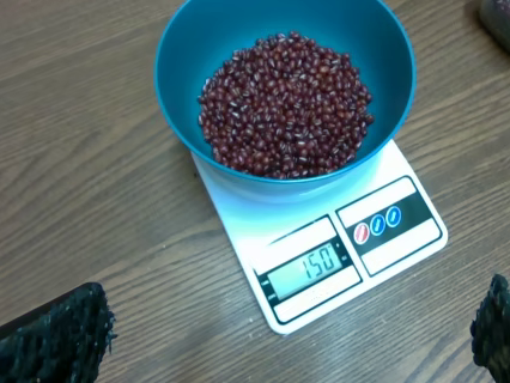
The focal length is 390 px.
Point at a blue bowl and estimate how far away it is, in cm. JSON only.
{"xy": [268, 0], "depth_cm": 29.6}
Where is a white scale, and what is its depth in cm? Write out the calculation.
Pixel: (325, 241)
Opposite edges: (233, 248), (407, 162)
Apparent span = √((407 − 233)² + (248 − 162)²) = 194 px
True span ≈ 15.2 cm
Distance = focal length × true span ÷ apparent span = 390 × 15.2 ÷ 194 = 30.6 cm
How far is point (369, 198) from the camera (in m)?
0.302
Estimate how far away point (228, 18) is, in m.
0.294
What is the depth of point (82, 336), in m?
0.085
